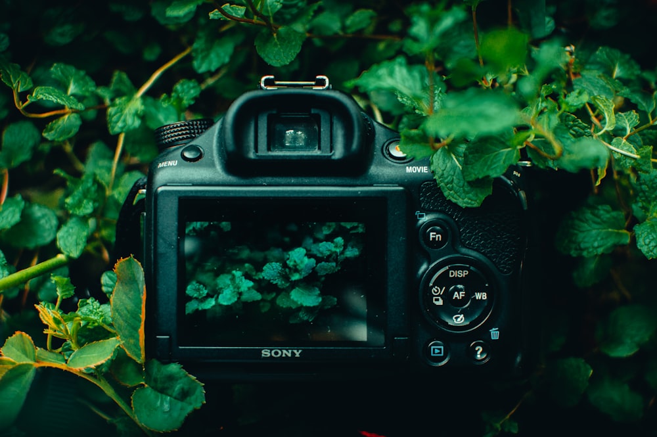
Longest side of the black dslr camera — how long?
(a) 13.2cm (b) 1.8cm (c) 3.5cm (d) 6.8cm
(a)
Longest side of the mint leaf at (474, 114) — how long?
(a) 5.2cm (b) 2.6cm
(b)
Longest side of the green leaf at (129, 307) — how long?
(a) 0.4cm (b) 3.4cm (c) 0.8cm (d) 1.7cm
(b)
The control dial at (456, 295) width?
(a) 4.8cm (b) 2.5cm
(b)
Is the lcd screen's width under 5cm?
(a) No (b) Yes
(a)
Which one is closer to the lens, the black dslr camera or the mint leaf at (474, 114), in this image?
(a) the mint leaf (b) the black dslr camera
(a)
